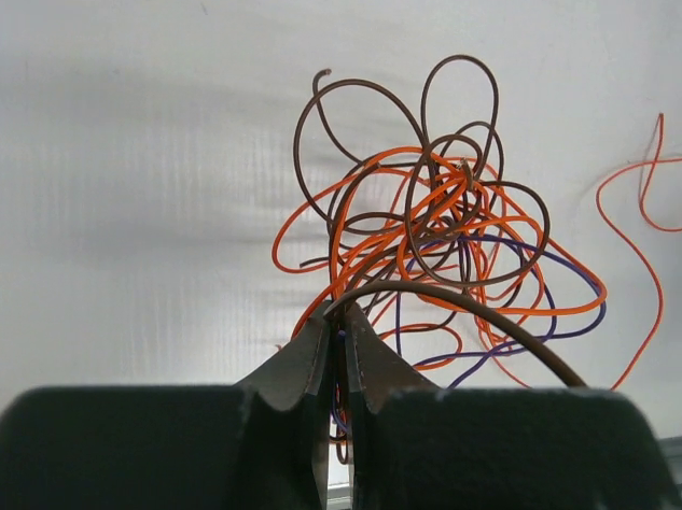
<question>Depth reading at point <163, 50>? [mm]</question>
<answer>Roughly 194 mm</answer>
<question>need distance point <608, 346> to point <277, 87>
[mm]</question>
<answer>Roughly 298 mm</answer>
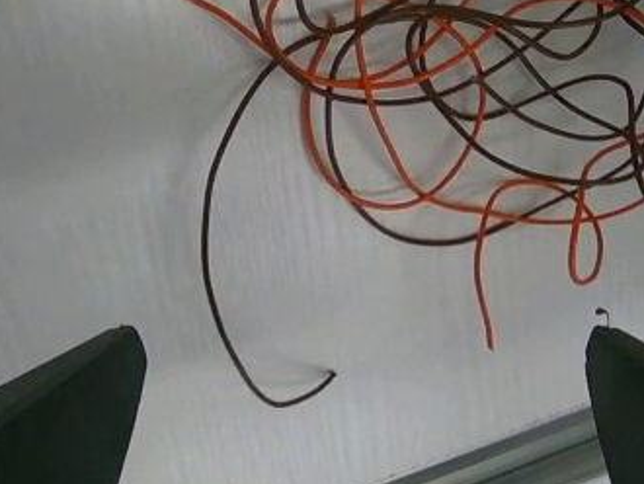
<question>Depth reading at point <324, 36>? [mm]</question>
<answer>Roughly 223 mm</answer>
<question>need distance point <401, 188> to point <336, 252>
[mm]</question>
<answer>Roughly 30 mm</answer>
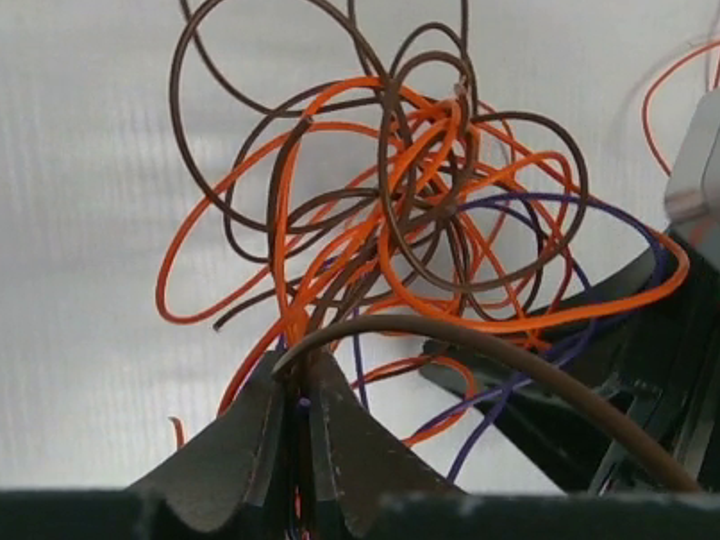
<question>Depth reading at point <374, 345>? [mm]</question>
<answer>Roughly 290 mm</answer>
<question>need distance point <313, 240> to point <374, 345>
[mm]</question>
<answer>Roughly 53 mm</answer>
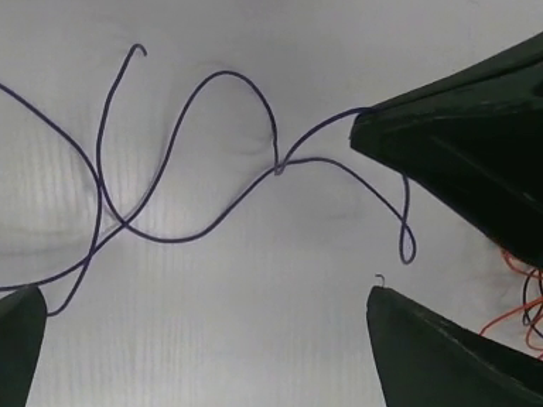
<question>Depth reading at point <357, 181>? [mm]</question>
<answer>Roughly 327 mm</answer>
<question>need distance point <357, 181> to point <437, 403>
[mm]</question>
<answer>Roughly 228 mm</answer>
